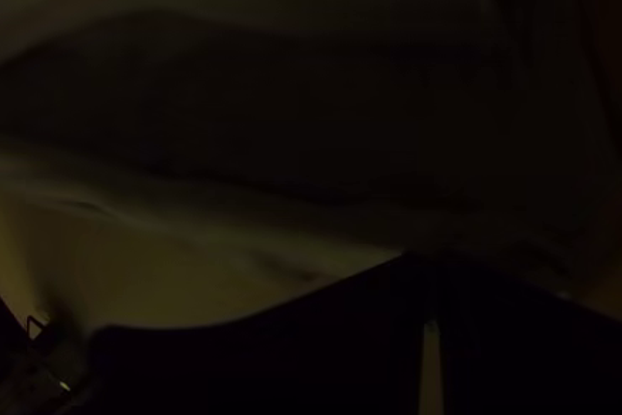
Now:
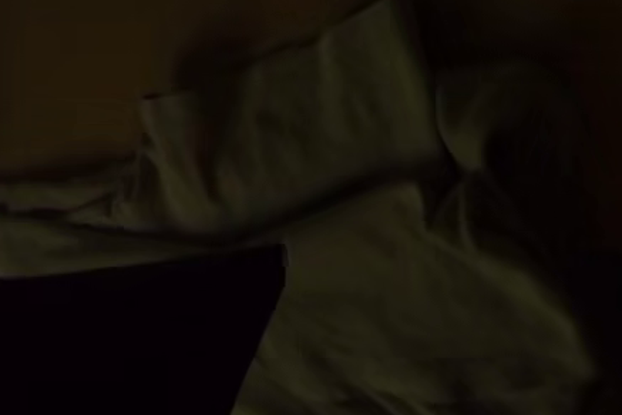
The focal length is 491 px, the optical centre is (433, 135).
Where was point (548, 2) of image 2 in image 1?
out of view
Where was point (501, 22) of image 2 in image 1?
out of view
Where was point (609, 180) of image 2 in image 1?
out of view
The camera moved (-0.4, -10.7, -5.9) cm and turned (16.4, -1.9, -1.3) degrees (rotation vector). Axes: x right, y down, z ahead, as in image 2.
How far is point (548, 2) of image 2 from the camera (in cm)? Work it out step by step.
In image 1: out of view, so can't triangulate
Depth by eye ≈ 17.7 cm
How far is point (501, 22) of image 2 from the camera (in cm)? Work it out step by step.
In image 1: out of view, so can't triangulate
Depth by eye ≈ 18.4 cm
